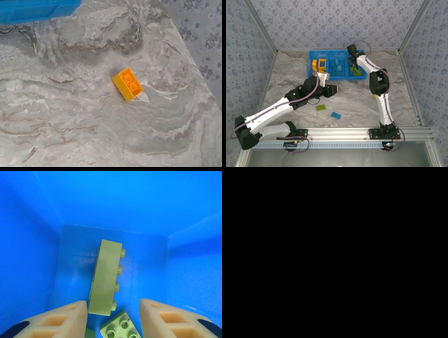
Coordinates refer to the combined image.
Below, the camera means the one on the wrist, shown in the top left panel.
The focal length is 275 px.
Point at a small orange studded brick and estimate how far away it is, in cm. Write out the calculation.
Pixel: (128, 84)
Edges: (119, 72), (135, 96)
Span in the image = sqrt((135 - 119)**2 + (96 - 72)**2) = 29 px
Physical span ~ 5.0 cm
Distance from the camera = focal length * physical span / span in the image = 275 * 5.0 / 29 = 47.4 cm
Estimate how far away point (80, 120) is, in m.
0.397
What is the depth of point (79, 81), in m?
0.423
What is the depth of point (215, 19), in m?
0.667
